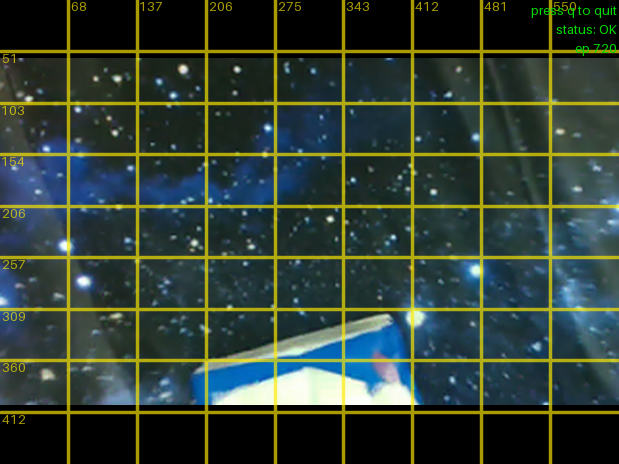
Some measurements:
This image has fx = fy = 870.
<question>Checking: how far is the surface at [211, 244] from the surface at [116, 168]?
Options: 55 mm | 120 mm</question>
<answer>55 mm</answer>
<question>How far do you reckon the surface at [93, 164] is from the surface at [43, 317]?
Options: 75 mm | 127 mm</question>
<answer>75 mm</answer>
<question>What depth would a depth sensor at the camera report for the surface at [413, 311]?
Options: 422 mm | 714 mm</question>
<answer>422 mm</answer>
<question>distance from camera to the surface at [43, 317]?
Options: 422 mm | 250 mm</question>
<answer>422 mm</answer>
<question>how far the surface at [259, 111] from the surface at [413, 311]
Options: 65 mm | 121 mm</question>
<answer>121 mm</answer>
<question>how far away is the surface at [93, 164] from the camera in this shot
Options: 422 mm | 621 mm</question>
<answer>422 mm</answer>
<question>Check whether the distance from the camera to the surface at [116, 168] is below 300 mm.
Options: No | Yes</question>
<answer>No</answer>
